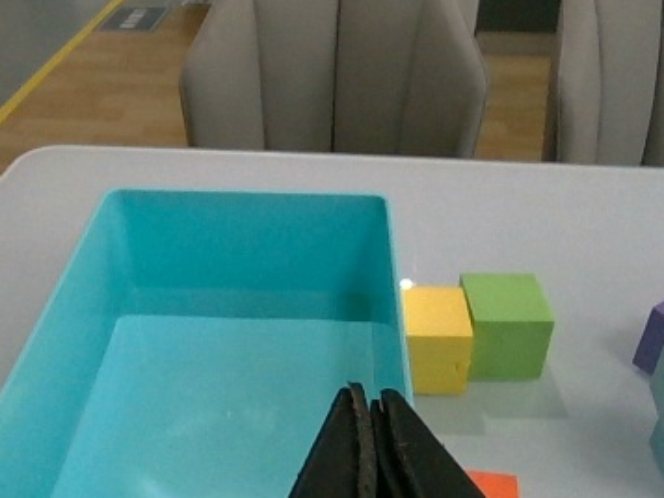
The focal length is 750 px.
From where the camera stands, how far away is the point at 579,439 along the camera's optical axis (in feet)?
1.748

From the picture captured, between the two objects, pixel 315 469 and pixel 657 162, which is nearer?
pixel 315 469

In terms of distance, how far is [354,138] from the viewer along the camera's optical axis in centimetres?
105.9

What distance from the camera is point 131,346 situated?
59.5 centimetres

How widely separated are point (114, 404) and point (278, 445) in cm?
12.8

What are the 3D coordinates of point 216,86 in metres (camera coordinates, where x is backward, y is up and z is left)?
(-0.999, 0.219, 0.156)

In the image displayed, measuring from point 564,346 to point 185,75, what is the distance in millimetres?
636

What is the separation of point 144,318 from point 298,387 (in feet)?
0.511

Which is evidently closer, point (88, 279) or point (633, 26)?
point (88, 279)

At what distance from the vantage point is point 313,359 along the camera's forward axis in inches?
23.16

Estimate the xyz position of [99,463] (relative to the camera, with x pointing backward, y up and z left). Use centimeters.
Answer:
(-49.4, -14.6, 15.8)

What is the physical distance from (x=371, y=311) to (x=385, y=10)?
517 mm

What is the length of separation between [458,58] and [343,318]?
497mm

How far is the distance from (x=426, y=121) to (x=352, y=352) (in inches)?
20.20

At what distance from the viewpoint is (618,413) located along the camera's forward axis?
0.555 m

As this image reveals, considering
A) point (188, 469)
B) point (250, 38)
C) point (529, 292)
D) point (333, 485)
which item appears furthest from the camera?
point (250, 38)

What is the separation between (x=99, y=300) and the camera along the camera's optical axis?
0.575 metres

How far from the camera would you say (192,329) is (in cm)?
61.6

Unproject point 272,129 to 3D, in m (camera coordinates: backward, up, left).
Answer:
(-1.056, 0.170, 0.085)

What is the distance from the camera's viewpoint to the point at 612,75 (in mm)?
1032

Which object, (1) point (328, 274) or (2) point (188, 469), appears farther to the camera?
(1) point (328, 274)

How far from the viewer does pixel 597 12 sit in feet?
3.329

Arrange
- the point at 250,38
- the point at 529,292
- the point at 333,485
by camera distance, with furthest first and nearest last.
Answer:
1. the point at 250,38
2. the point at 529,292
3. the point at 333,485
